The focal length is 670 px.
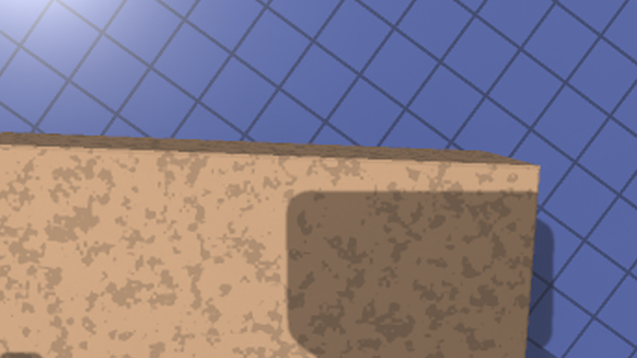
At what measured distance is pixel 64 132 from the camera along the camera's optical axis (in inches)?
6.70

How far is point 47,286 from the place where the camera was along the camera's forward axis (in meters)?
0.14

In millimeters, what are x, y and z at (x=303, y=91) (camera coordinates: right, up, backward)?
(-4, 23, -179)

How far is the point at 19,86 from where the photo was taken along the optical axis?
0.17 metres

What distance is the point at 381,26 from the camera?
180mm

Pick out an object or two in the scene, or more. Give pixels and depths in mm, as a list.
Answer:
- box [240,301]: 152 mm

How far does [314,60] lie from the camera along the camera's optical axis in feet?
0.59

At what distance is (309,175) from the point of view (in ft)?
0.49

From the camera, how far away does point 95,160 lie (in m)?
0.14

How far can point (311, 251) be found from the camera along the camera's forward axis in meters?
0.15
